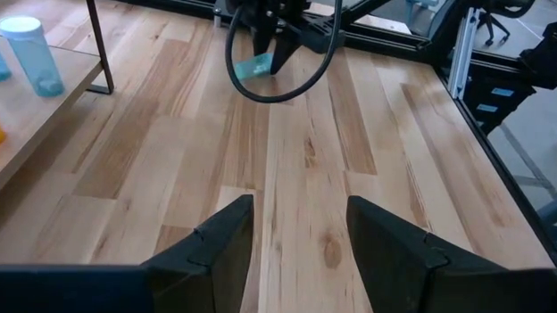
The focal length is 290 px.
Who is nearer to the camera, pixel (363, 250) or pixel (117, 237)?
Pixel (363, 250)
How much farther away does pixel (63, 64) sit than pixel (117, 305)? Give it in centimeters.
About 25.3 centimetres
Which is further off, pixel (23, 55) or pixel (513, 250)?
Pixel (513, 250)
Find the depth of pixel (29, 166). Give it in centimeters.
About 25.9 centimetres
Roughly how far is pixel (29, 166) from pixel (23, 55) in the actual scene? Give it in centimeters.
About 9.7 centimetres
